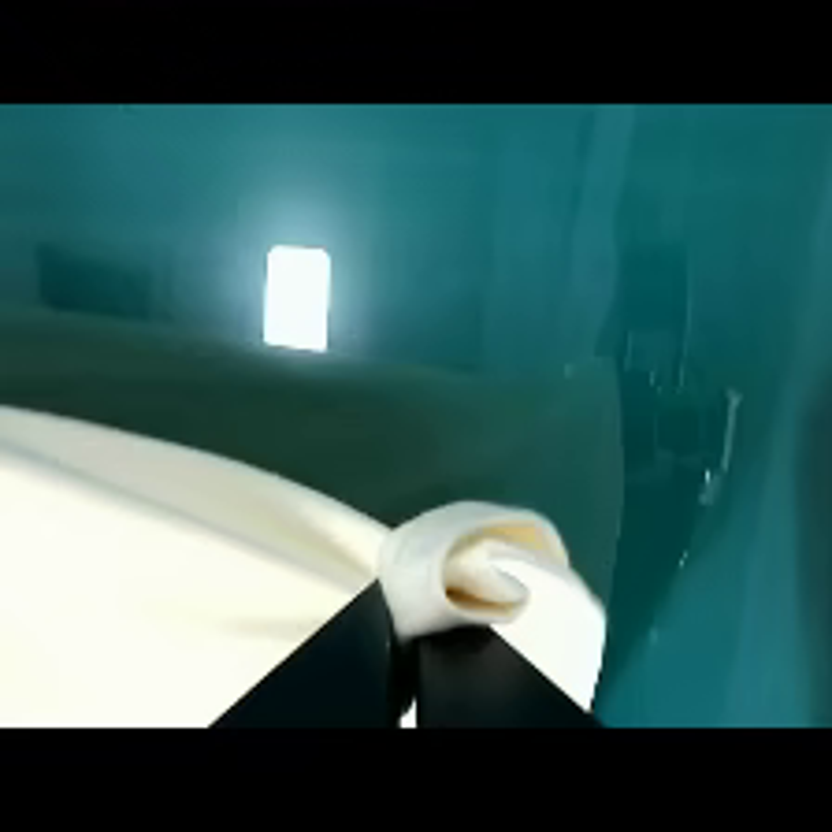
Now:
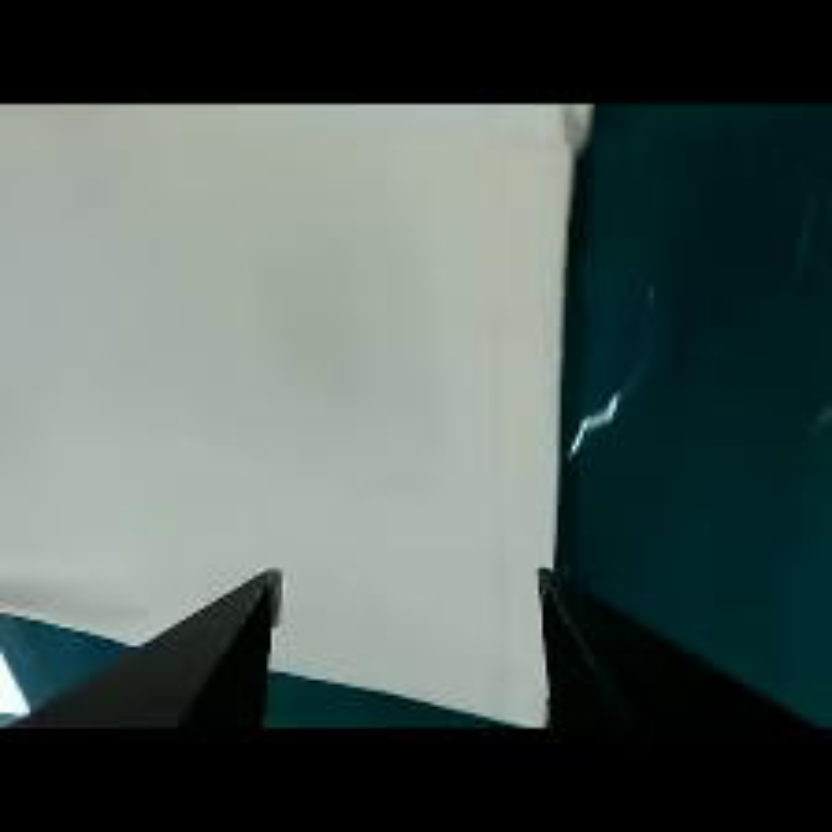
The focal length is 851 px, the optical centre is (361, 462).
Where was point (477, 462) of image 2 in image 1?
out of view
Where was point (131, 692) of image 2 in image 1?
on the gripper
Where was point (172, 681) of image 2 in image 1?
on the gripper
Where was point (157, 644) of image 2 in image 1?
on the gripper
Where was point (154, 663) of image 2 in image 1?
on the gripper
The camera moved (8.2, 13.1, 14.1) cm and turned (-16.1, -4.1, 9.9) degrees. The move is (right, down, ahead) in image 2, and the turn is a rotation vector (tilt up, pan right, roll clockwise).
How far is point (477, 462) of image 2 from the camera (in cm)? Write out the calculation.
In image 1: out of view, so can't triangulate
Estimated depth ≈ 28.0 cm
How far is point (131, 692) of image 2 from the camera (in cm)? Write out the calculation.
In image 1: it moves with the camera, so can't triangulate
Estimated depth ≈ 11.4 cm
